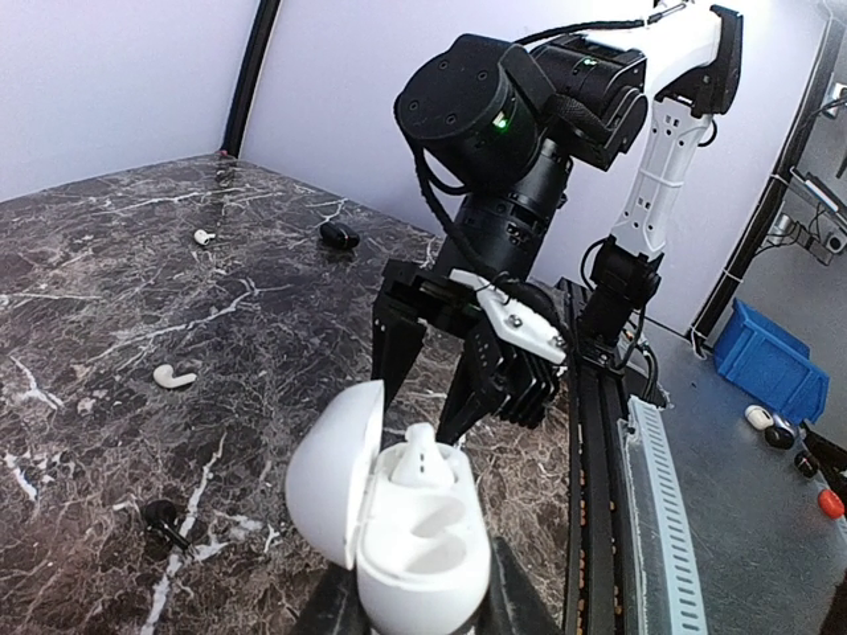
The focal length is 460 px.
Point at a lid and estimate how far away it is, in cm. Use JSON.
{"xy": [331, 463], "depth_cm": 7.3}
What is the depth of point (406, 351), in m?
0.248
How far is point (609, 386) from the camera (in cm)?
50.0
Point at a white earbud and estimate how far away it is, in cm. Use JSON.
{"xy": [163, 376], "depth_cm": 27.9}
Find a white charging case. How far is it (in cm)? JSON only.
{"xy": [416, 543], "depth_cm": 6.9}
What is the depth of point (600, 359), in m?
0.535
